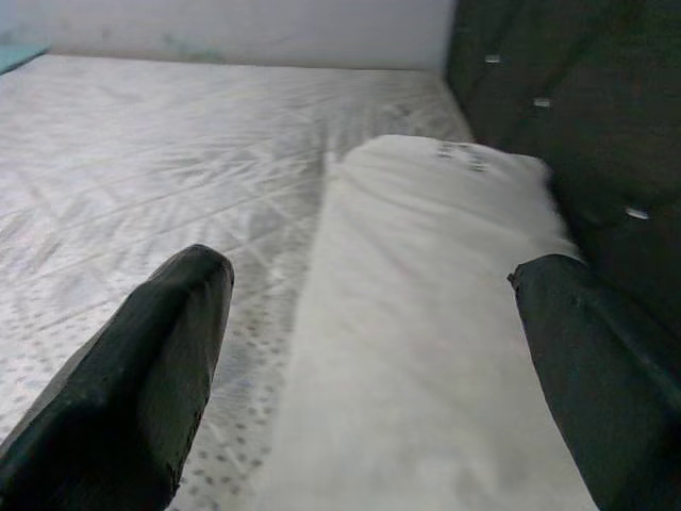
**Question:** Estimate depth: the pillow at (426, 342). (in cm) No need to be exact.
**Answer:** 35 cm

**Question:** Give me the range from the camera to the spot at pixel (610, 468). (in cm) No need to be exact.
**Answer:** 7 cm

**Question:** Please determine how far apart the spot at pixel (48, 130) and the pillow at (426, 342) are. (in cm) No need to be exact.
**Answer:** 100 cm

**Question:** Tell me which of the spot at pixel (560, 158) and the spot at pixel (21, 96) sits nearer to the lens.
**Answer:** The spot at pixel (560, 158)

**Question:** Is the distance from the camera to the spot at pixel (566, 170) smaller than the distance from the camera to the spot at pixel (601, 231)? True or false?
**Answer:** False

**Question:** How far is the spot at pixel (21, 96) to the spot at pixel (560, 158), in cm? No need to be exact.
**Answer:** 125 cm

**Question:** I'm trying to tell which is farther from the camera, the spot at pixel (48, 130) or the spot at pixel (603, 211).
**Answer:** The spot at pixel (48, 130)

